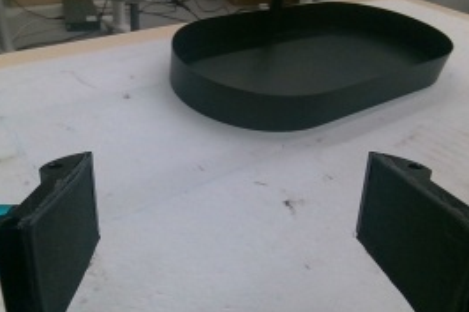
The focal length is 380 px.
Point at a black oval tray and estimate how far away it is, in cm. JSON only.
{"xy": [314, 67], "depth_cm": 37.2}
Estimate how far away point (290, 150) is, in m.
0.264
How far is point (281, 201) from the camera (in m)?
0.223
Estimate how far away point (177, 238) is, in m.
0.196
